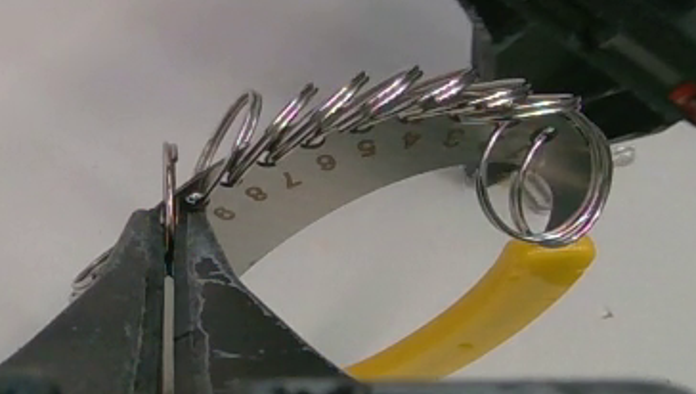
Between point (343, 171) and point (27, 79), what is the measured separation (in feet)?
0.897

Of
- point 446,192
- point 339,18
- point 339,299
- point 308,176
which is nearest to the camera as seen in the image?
point 308,176

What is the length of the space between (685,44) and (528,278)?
0.360 feet

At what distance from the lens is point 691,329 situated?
1.014 ft

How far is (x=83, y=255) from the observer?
0.308 m

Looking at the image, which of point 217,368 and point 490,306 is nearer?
point 217,368

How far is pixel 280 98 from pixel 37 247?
12.5cm

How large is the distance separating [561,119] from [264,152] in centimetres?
4.8

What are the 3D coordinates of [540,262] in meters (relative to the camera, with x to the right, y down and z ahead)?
(0.036, 0.012, 0.170)

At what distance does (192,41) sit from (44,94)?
7.5cm

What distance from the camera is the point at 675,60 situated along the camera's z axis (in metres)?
0.251

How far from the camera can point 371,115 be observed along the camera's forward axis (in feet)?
0.445

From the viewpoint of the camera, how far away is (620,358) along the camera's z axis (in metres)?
0.299

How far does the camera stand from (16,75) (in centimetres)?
36.8

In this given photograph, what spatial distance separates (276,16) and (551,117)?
0.280 meters

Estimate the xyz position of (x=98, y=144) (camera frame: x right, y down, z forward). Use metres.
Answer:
(-0.108, -0.022, 0.344)

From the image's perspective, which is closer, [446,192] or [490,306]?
[490,306]

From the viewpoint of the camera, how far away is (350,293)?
12.06 inches

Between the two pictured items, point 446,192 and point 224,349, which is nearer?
point 224,349

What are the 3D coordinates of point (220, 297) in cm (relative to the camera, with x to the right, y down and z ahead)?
(-1.6, 1.2, 10.1)

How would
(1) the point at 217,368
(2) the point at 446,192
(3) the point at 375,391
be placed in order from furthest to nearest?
(2) the point at 446,192 → (1) the point at 217,368 → (3) the point at 375,391

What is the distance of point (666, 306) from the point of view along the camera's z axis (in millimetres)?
314

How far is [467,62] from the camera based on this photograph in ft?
1.267
